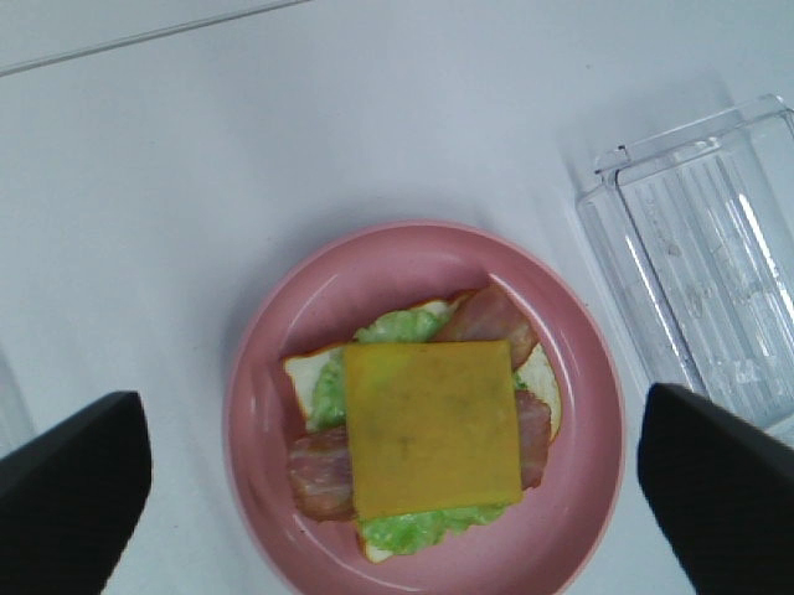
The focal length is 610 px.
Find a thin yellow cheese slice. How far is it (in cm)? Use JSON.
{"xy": [431, 405], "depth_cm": 29.6}
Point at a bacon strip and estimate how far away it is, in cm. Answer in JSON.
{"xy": [486, 316], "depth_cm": 31.8}
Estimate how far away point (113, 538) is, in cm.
10.6
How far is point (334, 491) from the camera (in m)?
0.29
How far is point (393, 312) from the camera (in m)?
0.31
